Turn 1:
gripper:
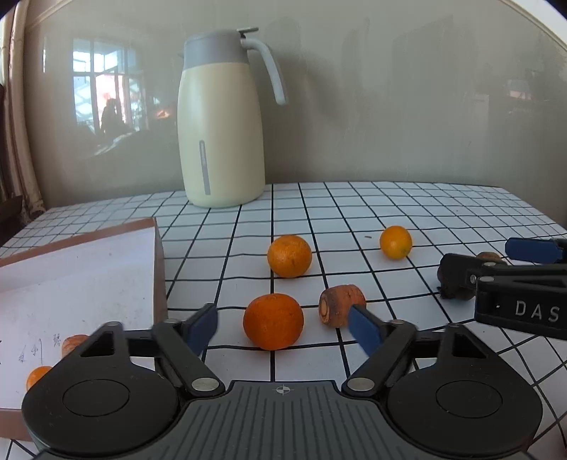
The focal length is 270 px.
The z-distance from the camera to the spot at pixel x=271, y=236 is 30.9 centimetres.
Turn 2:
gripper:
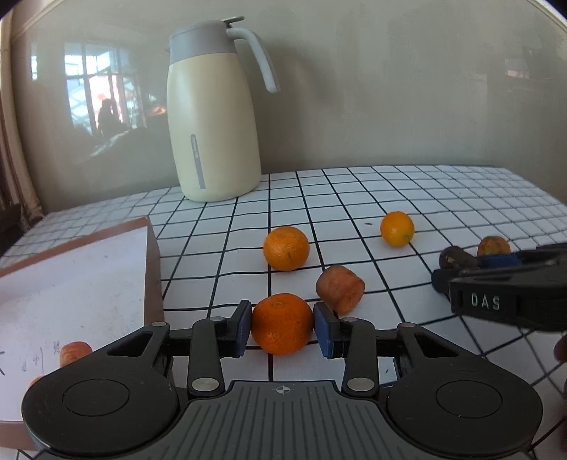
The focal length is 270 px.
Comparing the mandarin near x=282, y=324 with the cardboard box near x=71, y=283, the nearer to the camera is the mandarin.
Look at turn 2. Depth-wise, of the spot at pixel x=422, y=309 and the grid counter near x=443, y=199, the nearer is the spot at pixel x=422, y=309.
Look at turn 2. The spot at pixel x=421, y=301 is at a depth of 18.3 centimetres.
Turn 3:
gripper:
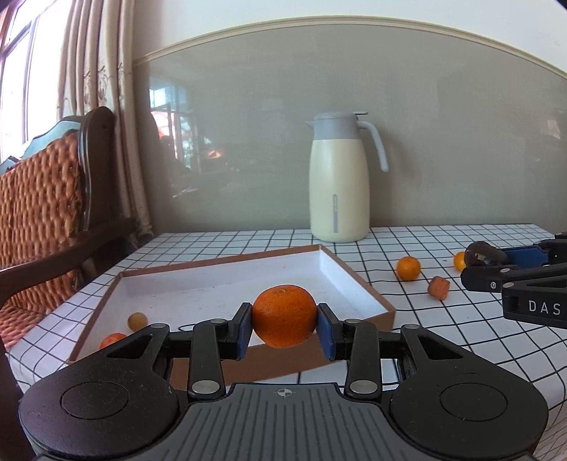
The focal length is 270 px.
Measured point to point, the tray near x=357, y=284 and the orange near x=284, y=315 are 21.2 centimetres apart.
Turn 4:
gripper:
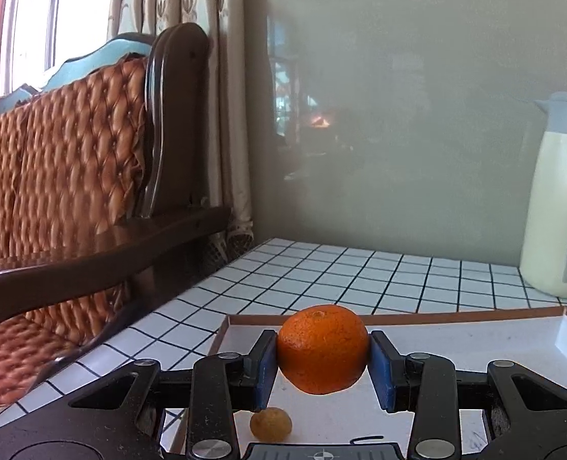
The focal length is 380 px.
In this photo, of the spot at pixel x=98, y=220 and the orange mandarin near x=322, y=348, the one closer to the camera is the orange mandarin near x=322, y=348.
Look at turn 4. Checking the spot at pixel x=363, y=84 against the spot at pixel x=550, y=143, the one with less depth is the spot at pixel x=550, y=143.
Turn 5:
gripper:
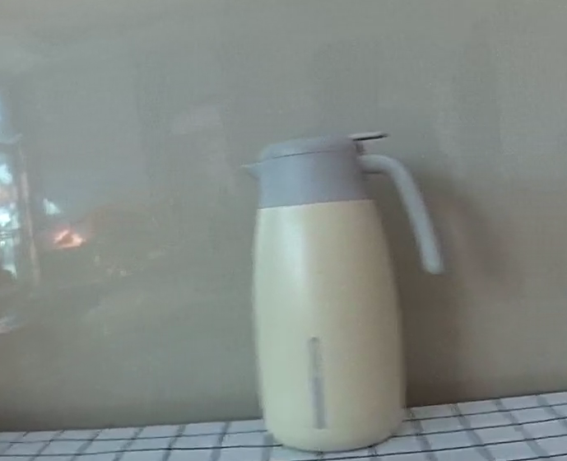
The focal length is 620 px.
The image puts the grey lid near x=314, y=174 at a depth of 52.6 centimetres.
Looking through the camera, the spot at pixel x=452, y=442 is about 51.1 centimetres away.
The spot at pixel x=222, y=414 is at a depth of 66.2 centimetres.
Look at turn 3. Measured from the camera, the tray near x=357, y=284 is 31.7 centimetres away.
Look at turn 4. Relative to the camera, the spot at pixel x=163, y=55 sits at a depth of 56.0 centimetres.
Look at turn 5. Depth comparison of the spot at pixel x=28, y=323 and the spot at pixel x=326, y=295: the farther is the spot at pixel x=28, y=323.
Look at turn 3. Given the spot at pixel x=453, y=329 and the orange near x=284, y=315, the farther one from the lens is the spot at pixel x=453, y=329.
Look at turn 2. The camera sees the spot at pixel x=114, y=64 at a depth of 35.8 centimetres.
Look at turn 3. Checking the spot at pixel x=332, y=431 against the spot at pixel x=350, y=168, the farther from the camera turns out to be the spot at pixel x=350, y=168.
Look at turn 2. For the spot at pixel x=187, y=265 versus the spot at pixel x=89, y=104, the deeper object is the spot at pixel x=89, y=104.
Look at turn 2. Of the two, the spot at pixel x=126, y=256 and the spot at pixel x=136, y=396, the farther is the spot at pixel x=126, y=256.
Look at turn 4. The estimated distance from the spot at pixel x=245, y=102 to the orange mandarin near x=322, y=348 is 65.1 centimetres.
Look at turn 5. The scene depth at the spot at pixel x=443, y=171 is 65.2 centimetres.
